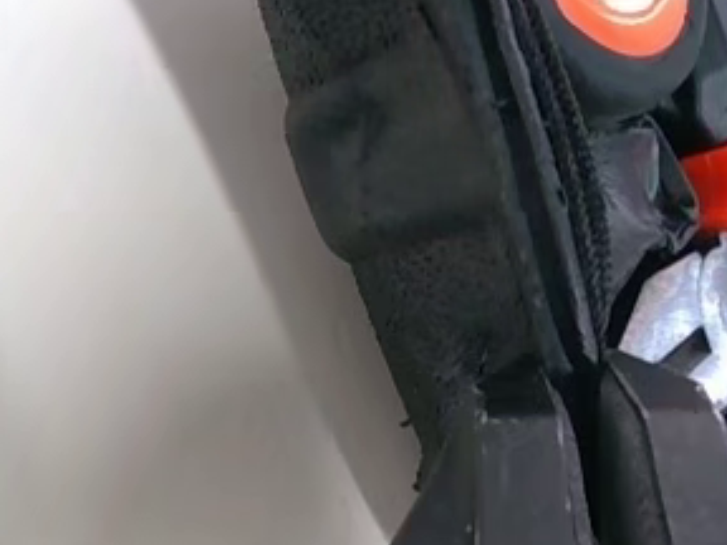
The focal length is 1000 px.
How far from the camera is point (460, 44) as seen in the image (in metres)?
0.092

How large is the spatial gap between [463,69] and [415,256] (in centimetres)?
1.9

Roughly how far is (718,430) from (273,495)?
53mm

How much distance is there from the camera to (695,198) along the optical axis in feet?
0.445

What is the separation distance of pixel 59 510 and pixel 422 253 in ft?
0.141

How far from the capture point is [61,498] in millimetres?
99

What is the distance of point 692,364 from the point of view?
0.387 ft

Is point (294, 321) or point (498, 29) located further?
point (294, 321)

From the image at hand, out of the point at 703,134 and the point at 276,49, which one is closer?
the point at 276,49

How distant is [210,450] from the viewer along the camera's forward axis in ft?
0.365

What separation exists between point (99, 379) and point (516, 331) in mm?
44

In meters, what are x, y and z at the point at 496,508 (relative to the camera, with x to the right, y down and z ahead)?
(0.009, 0.017, 0.069)

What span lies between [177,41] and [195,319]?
38 mm

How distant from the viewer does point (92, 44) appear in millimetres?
124

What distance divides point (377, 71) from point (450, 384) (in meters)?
0.032

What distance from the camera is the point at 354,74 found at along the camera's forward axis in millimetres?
101

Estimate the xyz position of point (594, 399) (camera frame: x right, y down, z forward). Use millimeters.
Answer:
(22, 12, 92)

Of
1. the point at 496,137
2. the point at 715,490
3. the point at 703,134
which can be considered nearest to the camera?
the point at 715,490

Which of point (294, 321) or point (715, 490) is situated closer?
point (715, 490)

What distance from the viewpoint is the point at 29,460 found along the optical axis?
3.92 inches

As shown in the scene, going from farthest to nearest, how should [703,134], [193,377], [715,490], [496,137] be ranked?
1. [703,134]
2. [193,377]
3. [496,137]
4. [715,490]

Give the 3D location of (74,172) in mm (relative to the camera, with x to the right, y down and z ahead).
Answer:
(-31, -11, 116)

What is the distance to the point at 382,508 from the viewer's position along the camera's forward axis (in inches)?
4.77
